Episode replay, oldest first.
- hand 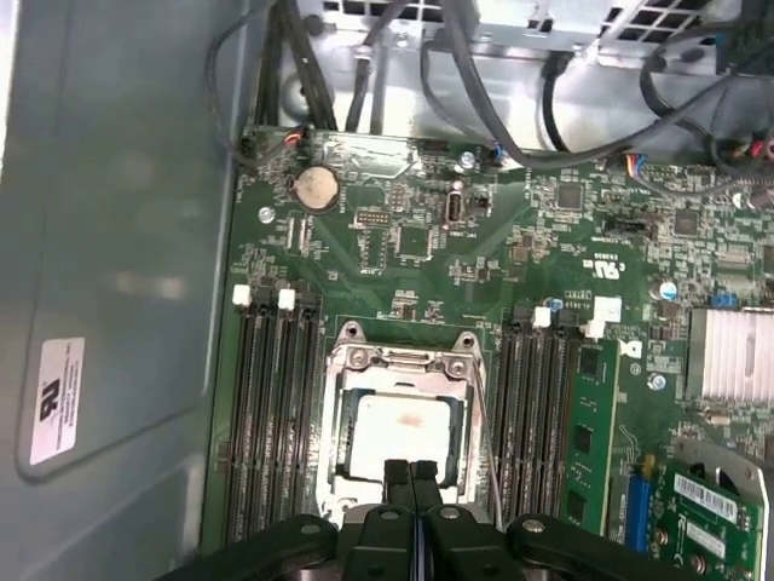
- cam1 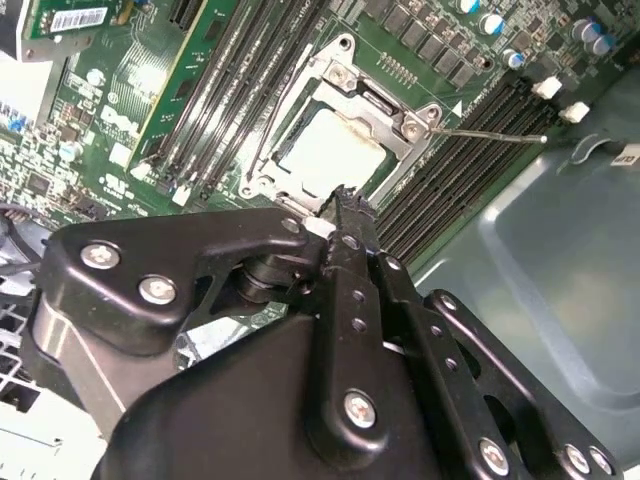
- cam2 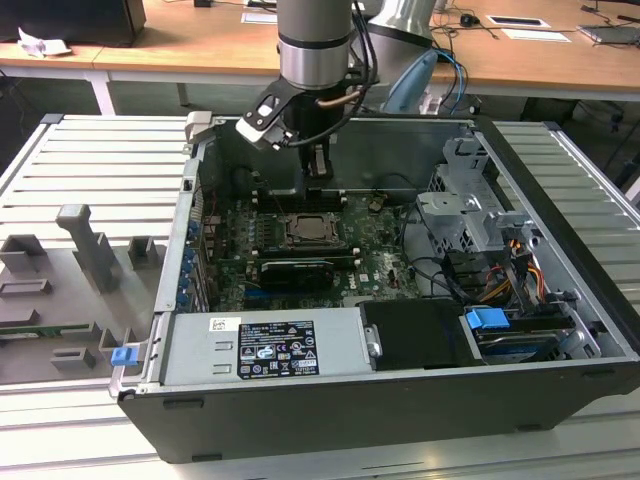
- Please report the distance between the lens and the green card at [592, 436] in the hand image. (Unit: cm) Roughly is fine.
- Maybe 20 cm.
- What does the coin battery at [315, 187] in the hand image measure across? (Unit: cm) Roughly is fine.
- Something like 2 cm.
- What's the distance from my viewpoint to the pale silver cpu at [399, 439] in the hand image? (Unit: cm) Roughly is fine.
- Its depth is about 22 cm.
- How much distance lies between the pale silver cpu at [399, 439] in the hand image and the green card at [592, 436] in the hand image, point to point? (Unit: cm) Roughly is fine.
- About 8 cm apart.
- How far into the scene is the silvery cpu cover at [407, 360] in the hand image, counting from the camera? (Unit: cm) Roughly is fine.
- The silvery cpu cover at [407, 360] in the hand image sits about 22 cm away.
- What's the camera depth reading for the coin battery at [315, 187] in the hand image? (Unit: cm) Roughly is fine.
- About 23 cm.
